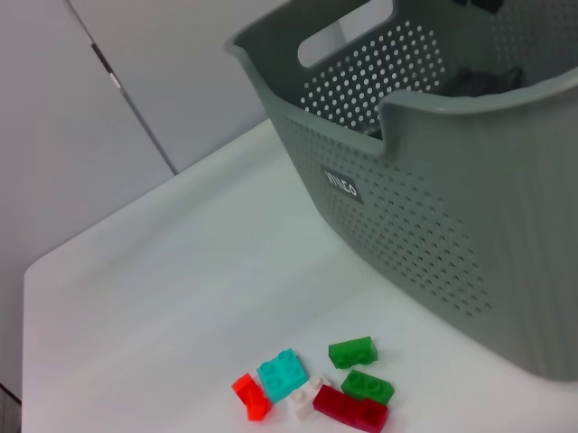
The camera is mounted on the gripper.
- depth of the surface at (453, 125): 22.7 cm
- depth of the surface at (536, 329): 28.7 cm
- depth of the surface at (445, 126): 23.1 cm
- depth of the surface at (534, 174): 22.3 cm
